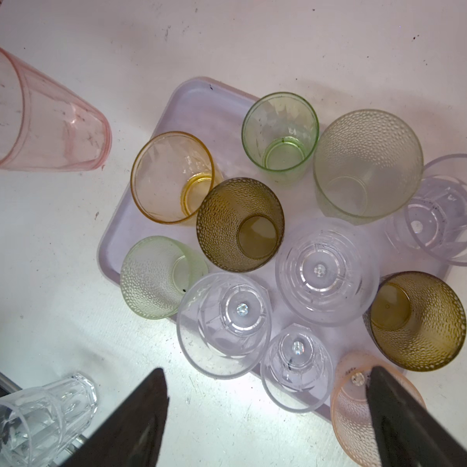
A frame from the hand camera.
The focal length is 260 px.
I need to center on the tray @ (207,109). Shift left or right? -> Left, as far as I can tell.
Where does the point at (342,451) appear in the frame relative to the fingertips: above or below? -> The point at (342,451) appears below the fingertips in the frame.
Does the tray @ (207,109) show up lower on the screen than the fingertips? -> No.
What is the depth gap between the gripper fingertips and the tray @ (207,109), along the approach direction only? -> Roughly 12.6 inches ahead of the tips.
